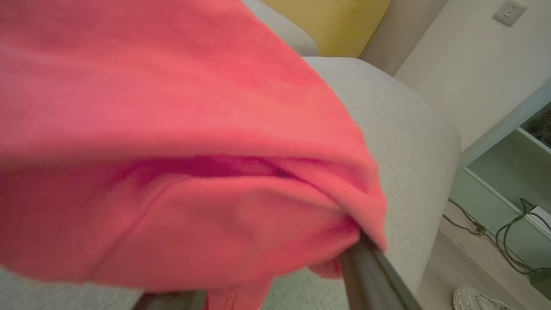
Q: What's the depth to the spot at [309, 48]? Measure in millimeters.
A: About 763 mm.
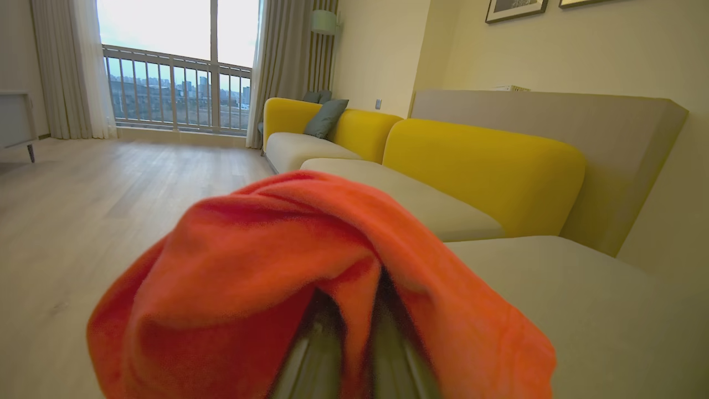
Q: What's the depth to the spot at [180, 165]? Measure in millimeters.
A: About 2460 mm.
